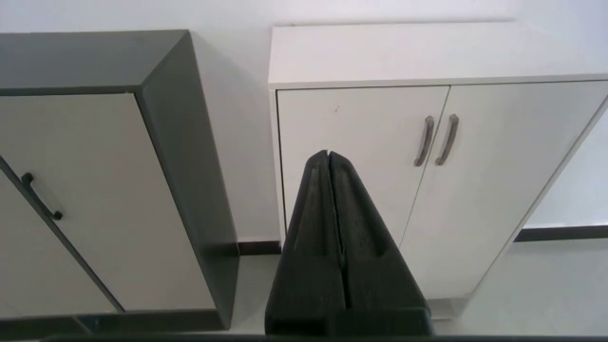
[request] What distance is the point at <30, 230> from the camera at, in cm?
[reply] 52 cm
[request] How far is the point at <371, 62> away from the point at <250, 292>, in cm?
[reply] 71 cm
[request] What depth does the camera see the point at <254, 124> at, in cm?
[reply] 68 cm
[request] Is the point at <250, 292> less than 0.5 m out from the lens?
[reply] no
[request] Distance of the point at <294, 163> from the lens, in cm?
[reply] 45 cm
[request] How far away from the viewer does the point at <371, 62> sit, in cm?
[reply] 42 cm
